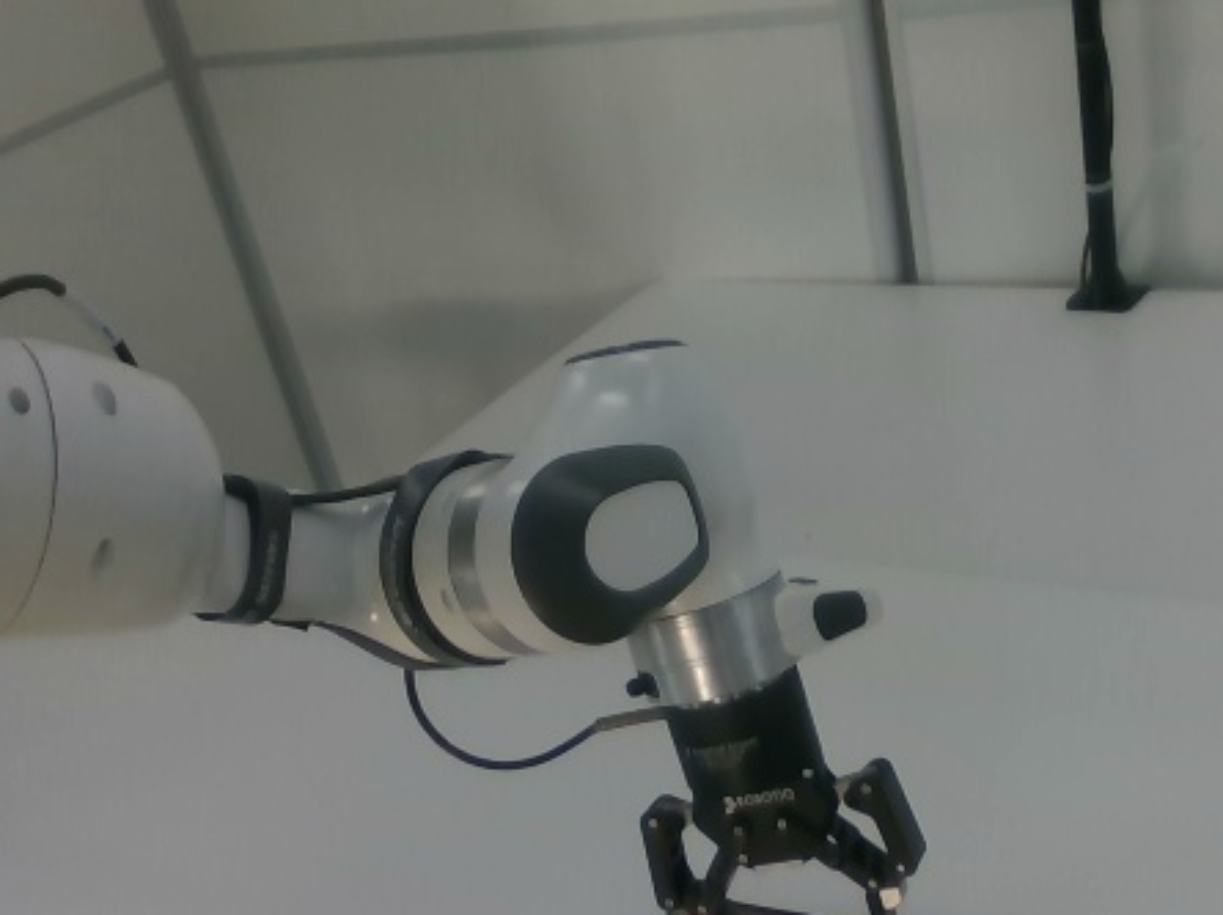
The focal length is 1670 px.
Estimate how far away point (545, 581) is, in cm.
73.5
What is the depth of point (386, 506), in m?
0.801
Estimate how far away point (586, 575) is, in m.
0.738
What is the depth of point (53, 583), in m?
0.565
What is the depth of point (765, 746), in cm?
84.6
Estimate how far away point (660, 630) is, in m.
0.826
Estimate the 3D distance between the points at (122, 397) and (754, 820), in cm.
41.4
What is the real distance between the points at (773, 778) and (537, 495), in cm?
20.6
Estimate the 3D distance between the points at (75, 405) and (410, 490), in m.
0.240
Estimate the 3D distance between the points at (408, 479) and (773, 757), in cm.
22.9
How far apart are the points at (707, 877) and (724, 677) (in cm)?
13.1
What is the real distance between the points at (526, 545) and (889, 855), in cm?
26.6
